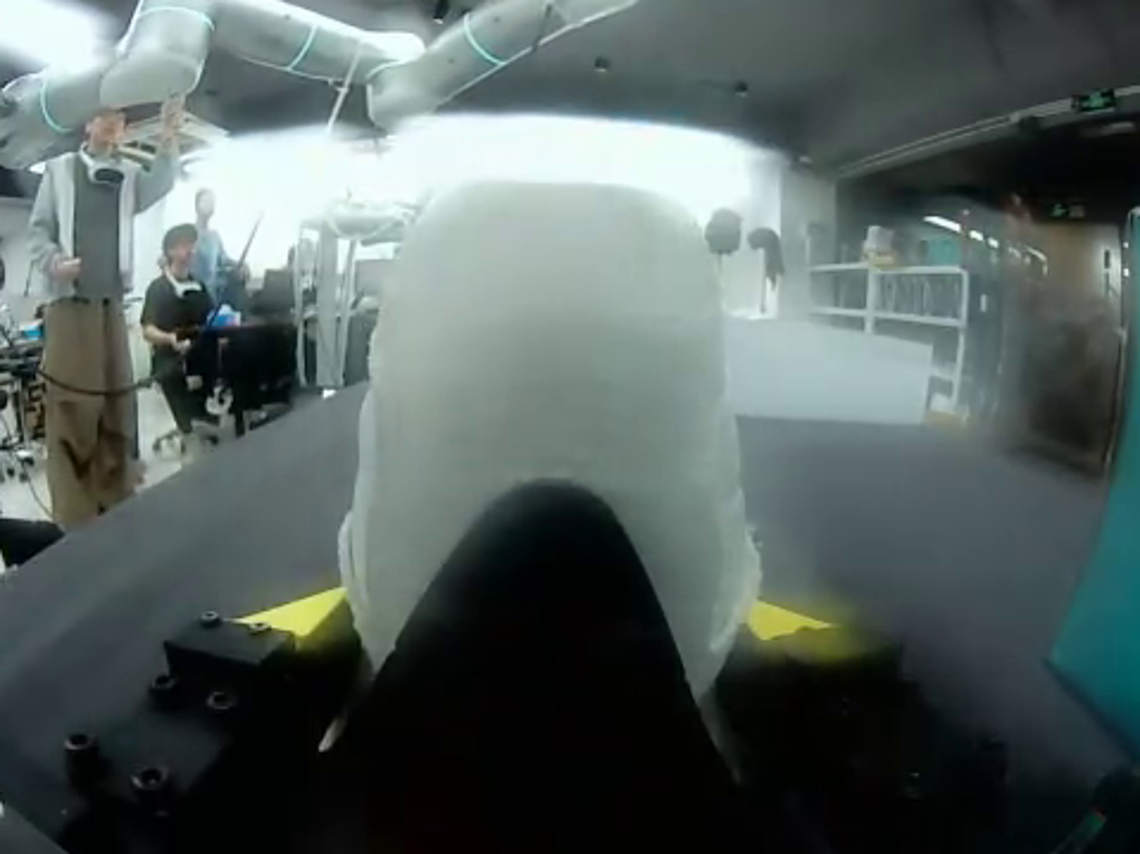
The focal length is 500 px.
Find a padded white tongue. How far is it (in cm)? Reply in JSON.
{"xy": [548, 329], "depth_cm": 7.5}
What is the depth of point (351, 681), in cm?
8.7
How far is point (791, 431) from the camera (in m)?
0.41
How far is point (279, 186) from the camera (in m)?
3.90
